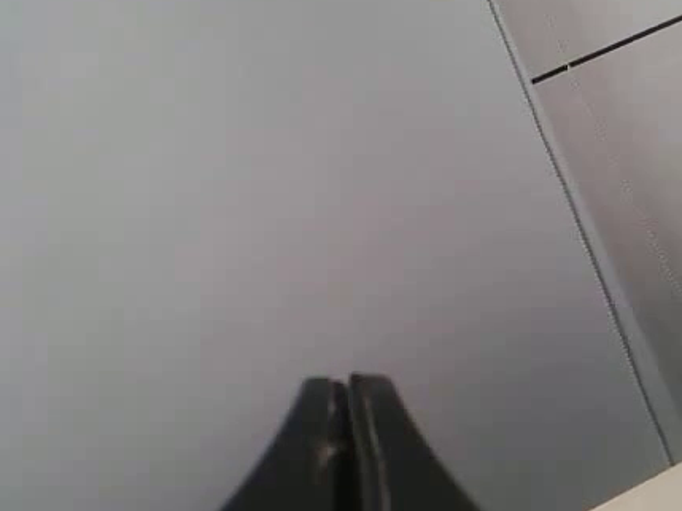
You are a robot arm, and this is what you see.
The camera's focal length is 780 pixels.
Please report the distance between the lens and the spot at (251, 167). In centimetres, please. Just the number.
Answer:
82.4
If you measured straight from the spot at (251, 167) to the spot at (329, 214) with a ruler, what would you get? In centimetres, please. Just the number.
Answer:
9.6
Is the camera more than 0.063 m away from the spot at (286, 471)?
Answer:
Yep
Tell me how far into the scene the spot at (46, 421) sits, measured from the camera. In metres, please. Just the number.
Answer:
0.796
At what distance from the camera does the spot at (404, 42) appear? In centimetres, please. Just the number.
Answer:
85.1
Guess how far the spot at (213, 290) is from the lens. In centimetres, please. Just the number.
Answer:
81.7
